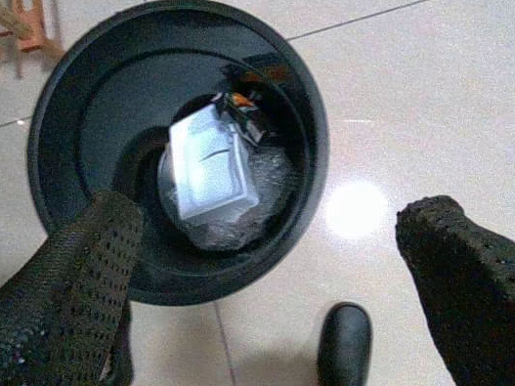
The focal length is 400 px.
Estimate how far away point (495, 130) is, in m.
0.52
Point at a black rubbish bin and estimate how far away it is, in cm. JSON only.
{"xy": [142, 67], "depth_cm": 41.2}
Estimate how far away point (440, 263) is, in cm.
8.2
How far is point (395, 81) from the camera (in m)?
0.54
